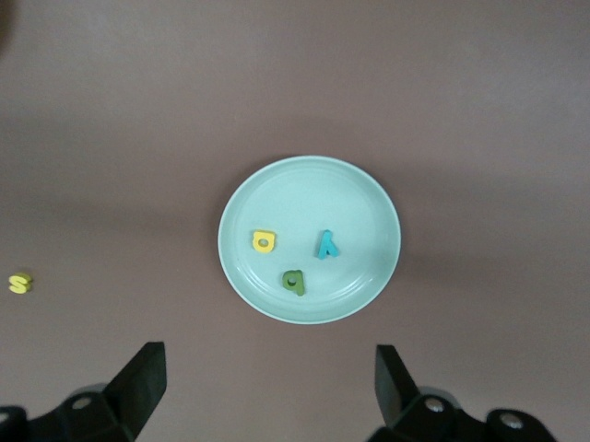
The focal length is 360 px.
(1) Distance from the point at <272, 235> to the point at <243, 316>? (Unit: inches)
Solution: 4.8 inches.
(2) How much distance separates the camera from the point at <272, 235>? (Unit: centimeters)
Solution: 40.0 centimeters.
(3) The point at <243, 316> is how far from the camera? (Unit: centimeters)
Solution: 44.9 centimeters.
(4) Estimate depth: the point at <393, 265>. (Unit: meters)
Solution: 0.396 meters.
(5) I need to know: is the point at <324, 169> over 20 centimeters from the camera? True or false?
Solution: True.
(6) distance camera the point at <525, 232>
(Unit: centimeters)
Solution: 40.9 centimeters.
